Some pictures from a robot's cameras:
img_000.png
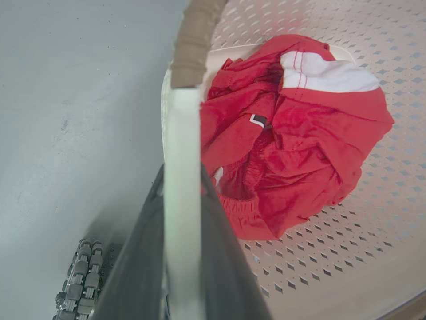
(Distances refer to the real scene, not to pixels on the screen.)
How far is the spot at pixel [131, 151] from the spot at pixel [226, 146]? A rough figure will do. ~22 cm
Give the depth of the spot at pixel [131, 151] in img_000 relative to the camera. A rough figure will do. ~37 cm
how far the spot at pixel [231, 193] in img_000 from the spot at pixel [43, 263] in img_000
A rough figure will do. ~40 cm
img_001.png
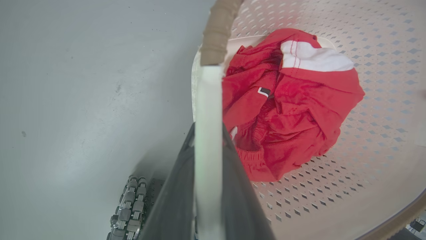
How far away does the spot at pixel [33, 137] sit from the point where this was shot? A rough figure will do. ~34 cm
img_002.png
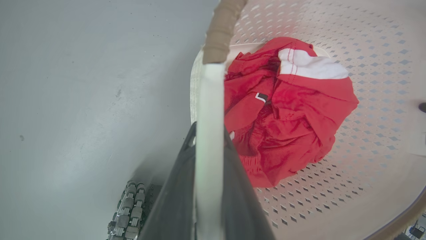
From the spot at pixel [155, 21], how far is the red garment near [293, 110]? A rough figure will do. ~34 cm
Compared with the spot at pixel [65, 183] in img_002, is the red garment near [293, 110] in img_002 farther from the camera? no
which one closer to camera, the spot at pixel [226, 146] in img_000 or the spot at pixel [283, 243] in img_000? the spot at pixel [226, 146] in img_000
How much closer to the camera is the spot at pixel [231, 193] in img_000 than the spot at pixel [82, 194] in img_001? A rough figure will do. 16 cm
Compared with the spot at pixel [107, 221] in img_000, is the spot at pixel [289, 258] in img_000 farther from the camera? no
